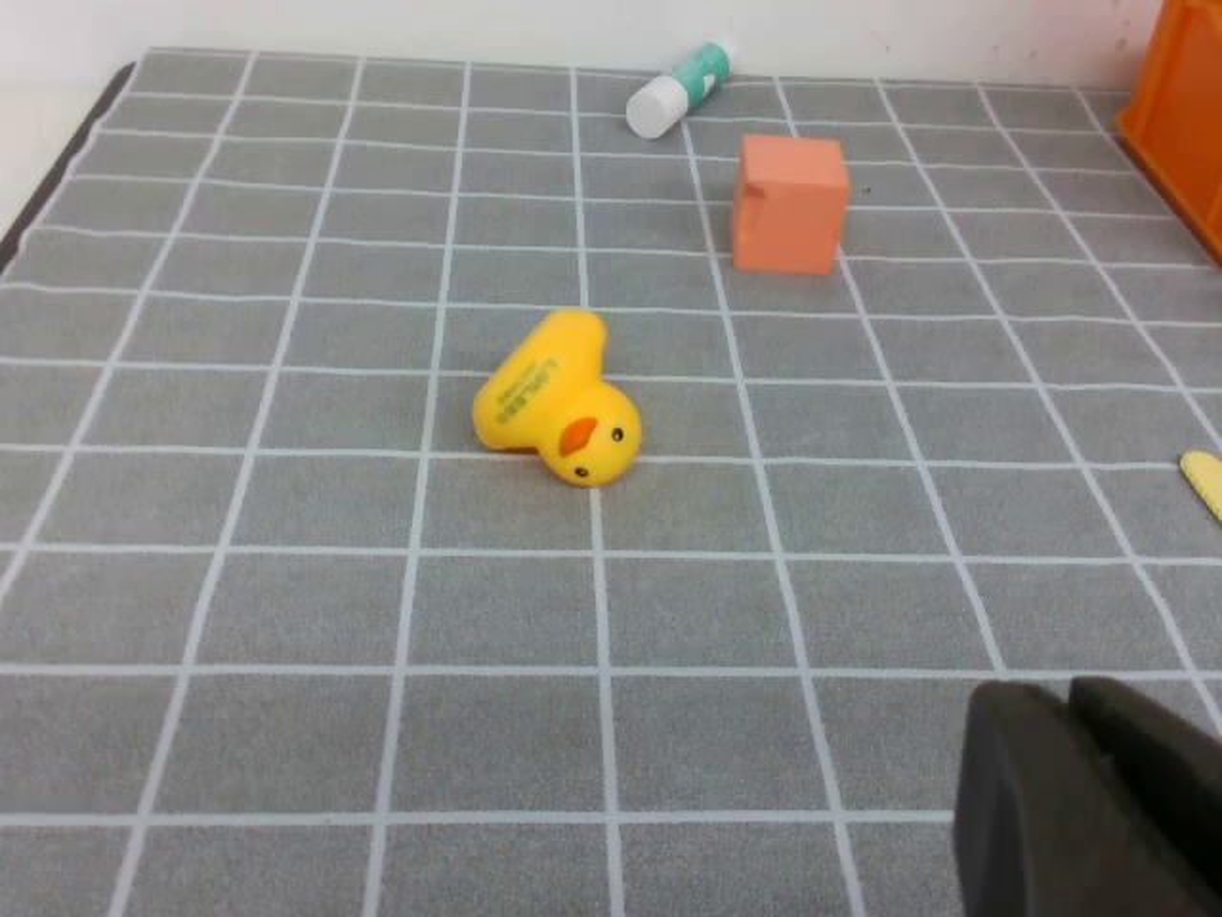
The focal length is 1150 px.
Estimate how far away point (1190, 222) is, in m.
0.469
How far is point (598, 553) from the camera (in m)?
0.312
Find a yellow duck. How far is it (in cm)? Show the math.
Position in the image: (548, 402)
Edge pixels: (512, 352), (627, 467)
Apparent span = sqrt((627 - 512)^2 + (467 - 352)^2) = 163 px
Physical span: about 4.5 cm
Depth = focal length * physical span / apparent span = 1150 * 4.5 / 163 = 31.7 cm
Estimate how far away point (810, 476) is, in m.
0.341
